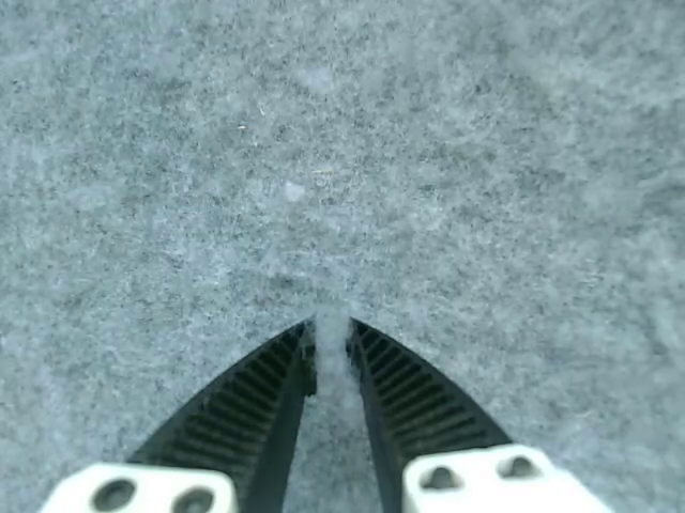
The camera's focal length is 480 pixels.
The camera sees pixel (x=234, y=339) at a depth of 14.2 centimetres.
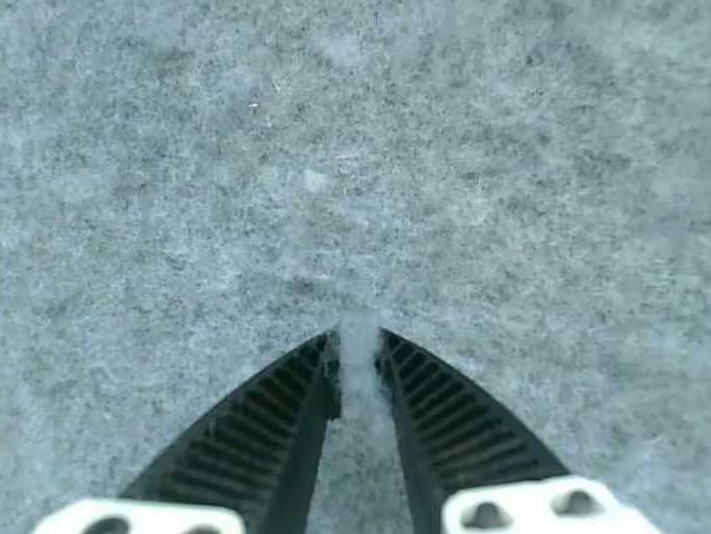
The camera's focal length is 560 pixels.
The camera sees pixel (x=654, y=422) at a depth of 12.0 centimetres.
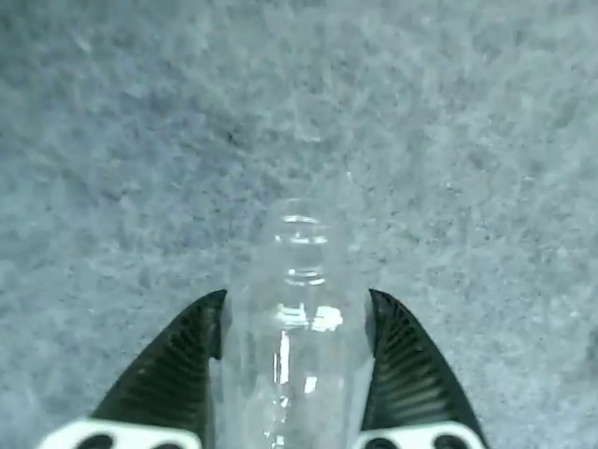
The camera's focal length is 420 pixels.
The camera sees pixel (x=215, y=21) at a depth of 12.2 centimetres.
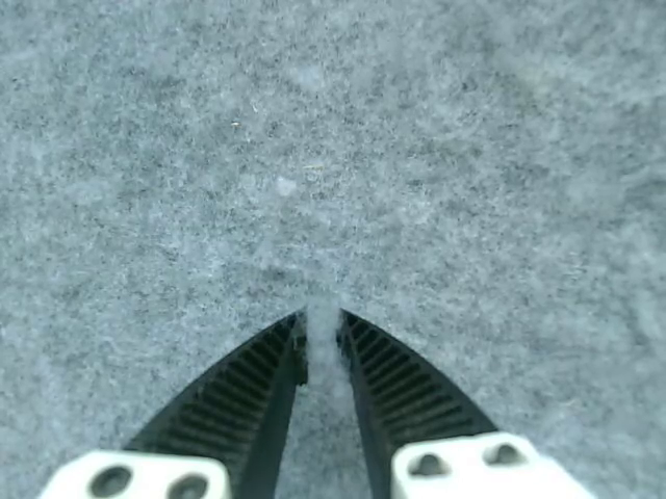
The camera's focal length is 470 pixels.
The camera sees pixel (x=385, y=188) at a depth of 13.3 centimetres.
